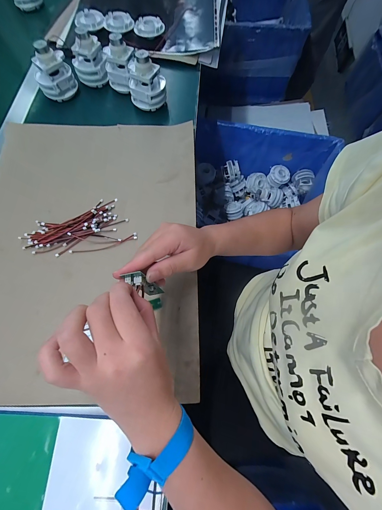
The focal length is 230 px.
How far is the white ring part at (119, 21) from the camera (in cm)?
50.9
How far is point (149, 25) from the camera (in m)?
0.488
